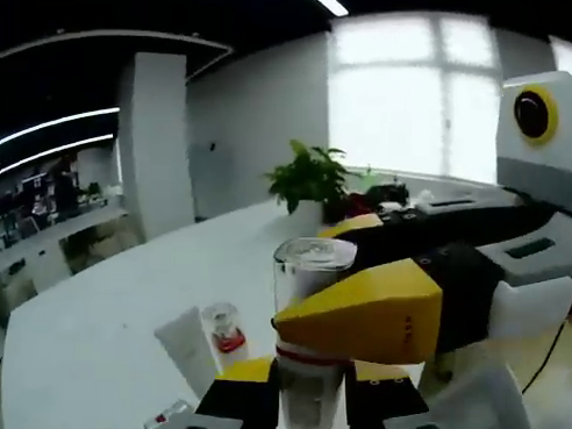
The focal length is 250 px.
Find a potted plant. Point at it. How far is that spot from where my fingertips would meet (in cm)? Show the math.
Where the fingertips would meet: at (299, 348), depth ≈ 12.4 cm
Potted plant: at (315, 176), depth ≈ 99.7 cm
Forward = object depth − fingertip depth = 99.7 − 12.4 = 87.3 cm
Right of the fingertips ≈ 5.0 cm
Down from the fingertips ≈ -37.3 cm
Straight-line distance = √(forward² + right² + down²) = √(87.3² + 5.0² + (-37.3)²) = 95.1 cm
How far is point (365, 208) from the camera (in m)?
1.04
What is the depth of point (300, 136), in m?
2.35
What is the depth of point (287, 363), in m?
0.09
